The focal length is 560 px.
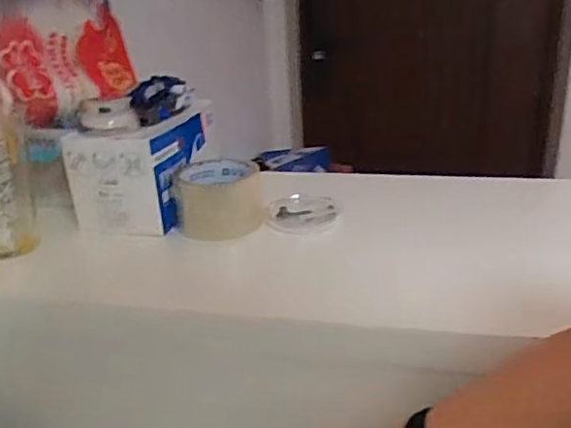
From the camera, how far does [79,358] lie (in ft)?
1.764

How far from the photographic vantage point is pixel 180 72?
2213 mm

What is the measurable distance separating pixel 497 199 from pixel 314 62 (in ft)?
5.116

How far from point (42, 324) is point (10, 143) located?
0.193 meters

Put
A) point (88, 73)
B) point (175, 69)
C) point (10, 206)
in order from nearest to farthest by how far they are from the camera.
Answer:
1. point (10, 206)
2. point (88, 73)
3. point (175, 69)

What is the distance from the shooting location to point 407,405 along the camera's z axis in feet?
1.465

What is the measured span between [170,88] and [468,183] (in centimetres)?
38.6

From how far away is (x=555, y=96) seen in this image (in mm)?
1621

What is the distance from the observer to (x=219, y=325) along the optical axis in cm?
49.8

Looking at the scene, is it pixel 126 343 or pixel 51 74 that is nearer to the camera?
pixel 126 343

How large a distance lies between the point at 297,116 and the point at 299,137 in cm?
10.2

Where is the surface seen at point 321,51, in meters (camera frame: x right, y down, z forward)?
(0.137, -0.618, 2.134)

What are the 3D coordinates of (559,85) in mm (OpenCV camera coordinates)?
(788, -369, 1595)

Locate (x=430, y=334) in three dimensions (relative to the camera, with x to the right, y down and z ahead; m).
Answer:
(0.108, 0.089, 0.413)

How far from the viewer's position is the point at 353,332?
0.432 m

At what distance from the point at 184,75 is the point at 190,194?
1705 mm

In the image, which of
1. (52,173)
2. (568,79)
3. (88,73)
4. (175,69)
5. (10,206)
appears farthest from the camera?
(175,69)

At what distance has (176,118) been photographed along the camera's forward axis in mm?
672

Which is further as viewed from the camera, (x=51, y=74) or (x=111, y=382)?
(x=51, y=74)

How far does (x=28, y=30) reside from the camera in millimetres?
630

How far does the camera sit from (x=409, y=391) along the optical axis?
44.0cm

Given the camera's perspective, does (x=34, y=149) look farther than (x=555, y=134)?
No

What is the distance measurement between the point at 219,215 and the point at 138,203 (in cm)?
8.5
